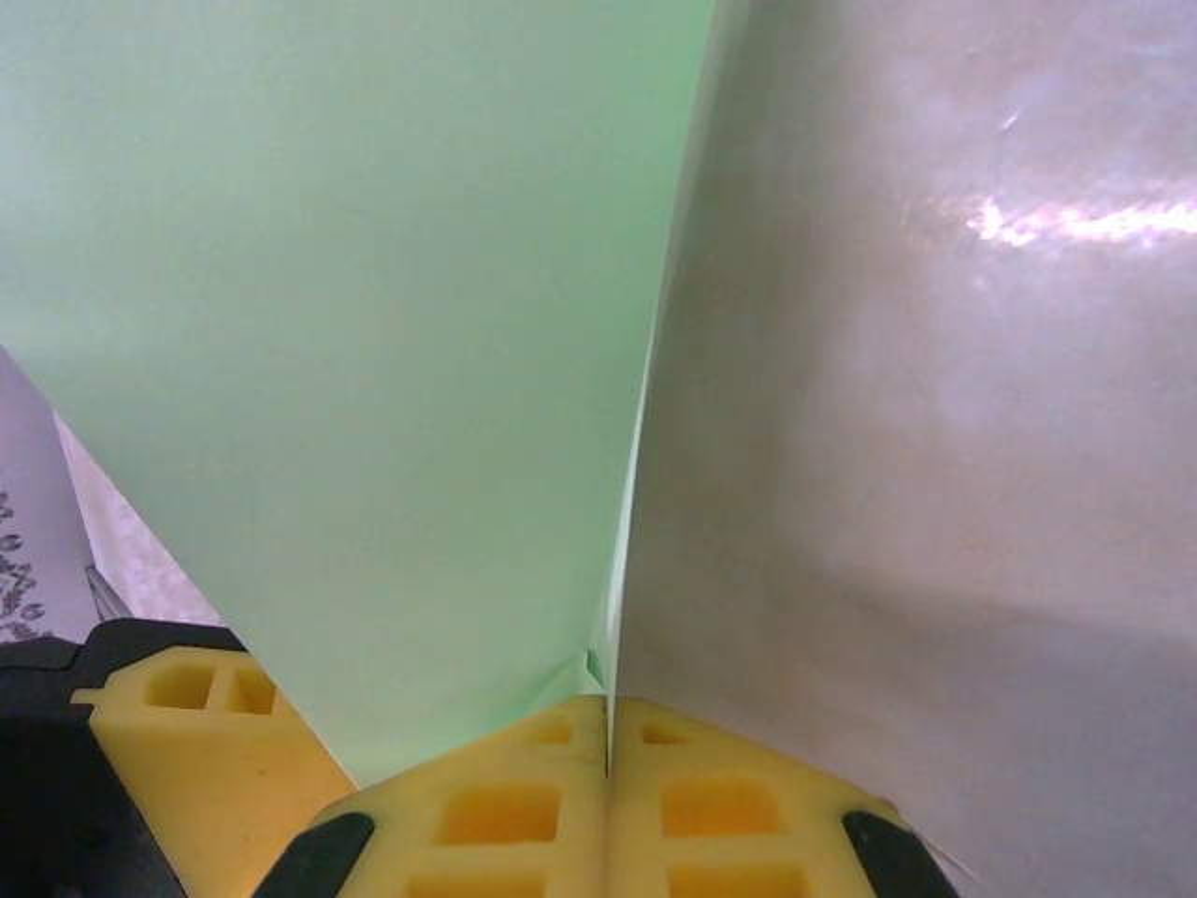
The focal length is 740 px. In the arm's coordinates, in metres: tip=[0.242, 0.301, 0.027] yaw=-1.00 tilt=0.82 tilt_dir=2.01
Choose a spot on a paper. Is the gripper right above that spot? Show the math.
Paper: pixel (333, 251)
Going straight down, the gripper lands at: (697, 673)
Offset right in the picture ≈ -0.042 m
Offset up in the picture ≈ 0.058 m
Picture right, in the arm's axes = (cos(yaw), sin(yaw)) = (cos(-1.00), sin(-1.00)) = (0.540, -0.841)
Picture up, in the arm's axes = (-sin(yaw), cos(yaw)) = (0.841, 0.540)
Move = offset right * picture right + offset up * picture up = -0.042 * (0.540, -0.841) + 0.058 * (0.841, 0.540) = (0.026, 0.067) m
New position = tip + move = (0.242, 0.301) + (0.026, 0.067) = (0.268, 0.368) m
Length of the move = sqrt(0.026^2 + 0.067^2) = 0.072 m
Lined up (within 0.02 m)? 0.072 >= 0.02, so no
